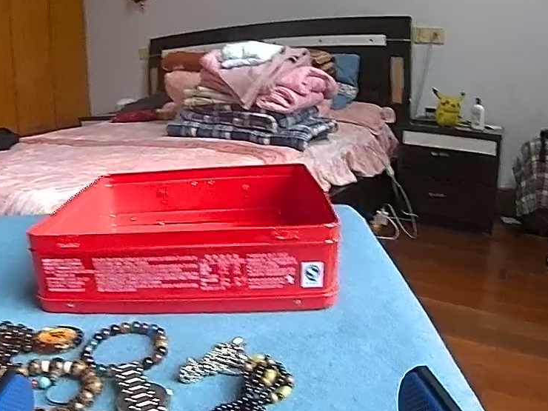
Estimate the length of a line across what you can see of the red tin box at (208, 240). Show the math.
True span ≈ 23.6 cm
Endpoints: (30, 249), (339, 235)
Span in pixels = √((339 − 30)² + (249 − 235)²) = 309 px
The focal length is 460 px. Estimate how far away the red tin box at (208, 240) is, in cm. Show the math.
Distance = focal length × true span ÷ span in pixels = 460 × 23.6 ÷ 309 = 35.1 cm
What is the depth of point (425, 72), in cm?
217.4
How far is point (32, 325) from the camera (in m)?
0.342
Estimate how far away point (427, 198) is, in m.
1.987
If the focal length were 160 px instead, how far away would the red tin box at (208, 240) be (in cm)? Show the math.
Distance = focal length × true span ÷ span in pixels = 160 × 23.6 ÷ 309 = 12.2 cm
